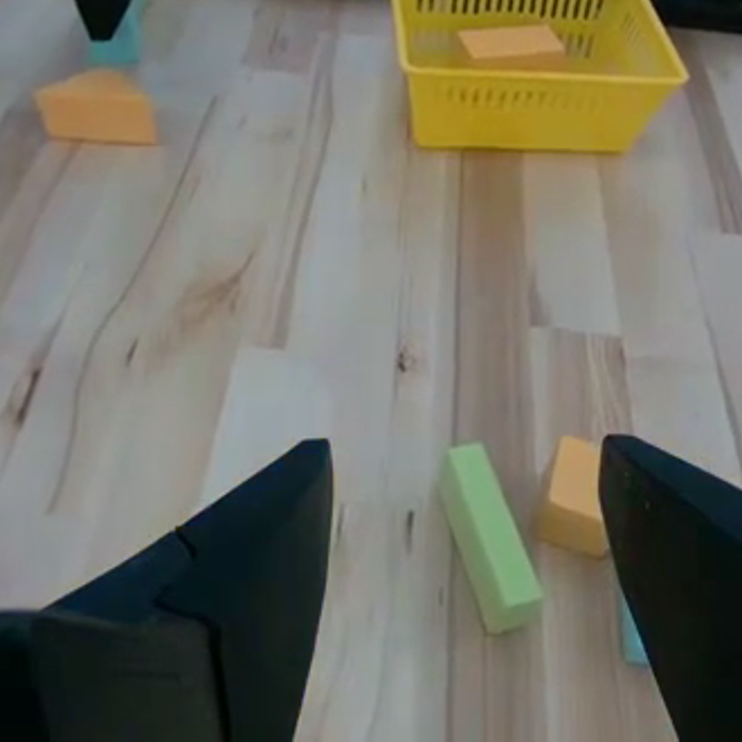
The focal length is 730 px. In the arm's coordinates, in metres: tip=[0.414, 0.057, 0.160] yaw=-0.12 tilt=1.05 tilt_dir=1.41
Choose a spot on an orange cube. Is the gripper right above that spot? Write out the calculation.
Orange cube: at (572, 491)
Going straight down, the gripper lands at: (393, 731)
Offset right in the picture ≈ 0.061 m
Offset up in the picture ≈ 0.071 m
Picture right, in the arm's axes = (cos(yaw), sin(yaw)) = (cos(-0.12), sin(-0.12)) = (0.993, -0.120)
Picture up, in the arm's axes = (-sin(yaw), cos(yaw)) = (0.120, 0.993)
Move = offset right * picture right + offset up * picture up = 0.061 * (0.993, -0.120) + 0.071 * (0.120, 0.993) = (0.069, 0.063) m
New position = tip + move = (0.414, 0.057) + (0.069, 0.063) = (0.483, 0.120) m
Distance to move = sqrt(0.069^2 + 0.063^2) = 0.093 m
Lined up (within 0.02 m)? 0.093 >= 0.02, so no
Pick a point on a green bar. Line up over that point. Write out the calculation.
Green bar: at (493, 534)
Going straight down, the gripper lands at: (393, 731)
Offset right in the picture ≈ 0.033 m
Offset up in the picture ≈ 0.055 m
Picture right, in the arm's axes = (cos(yaw), sin(yaw)) = (cos(-0.12), sin(-0.12)) = (0.993, -0.120)
Picture up, in the arm's axes = (-sin(yaw), cos(yaw)) = (0.120, 0.993)
Move = offset right * picture right + offset up * picture up = 0.033 * (0.993, -0.120) + 0.055 * (0.120, 0.993) = (0.039, 0.051) m
New position = tip + move = (0.414, 0.057) + (0.039, 0.051) = (0.453, 0.108) m
Distance to move = sqrt(0.039^2 + 0.051^2) = 0.064 m
Lined up before moving (within 0.02 m)? 0.064 >= 0.02, so no
